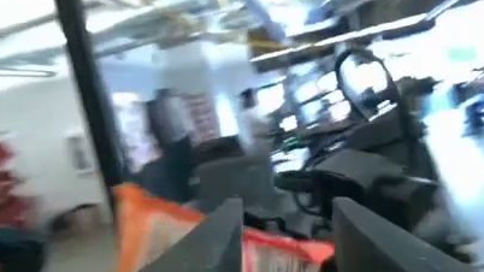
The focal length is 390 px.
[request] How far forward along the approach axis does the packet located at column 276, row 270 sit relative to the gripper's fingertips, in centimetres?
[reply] 5.8 cm
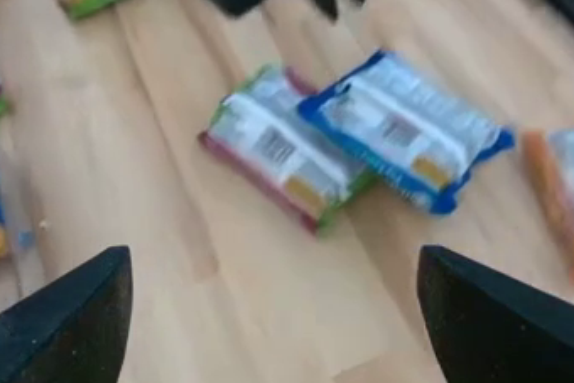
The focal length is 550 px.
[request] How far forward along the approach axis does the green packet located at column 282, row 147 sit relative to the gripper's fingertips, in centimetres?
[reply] 33.2 cm
